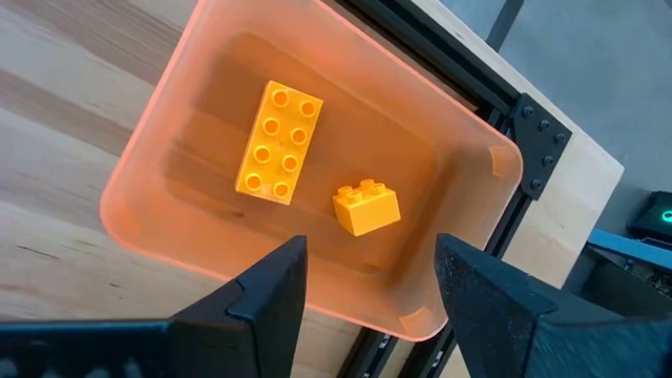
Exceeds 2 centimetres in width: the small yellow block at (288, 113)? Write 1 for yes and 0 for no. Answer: 1
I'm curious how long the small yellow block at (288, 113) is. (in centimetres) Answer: 6.4 centimetres or so.
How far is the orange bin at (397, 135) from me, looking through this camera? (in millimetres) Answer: Somewhere near 240 millimetres.
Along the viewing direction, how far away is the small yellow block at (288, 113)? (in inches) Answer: Estimated at 7.5 inches.
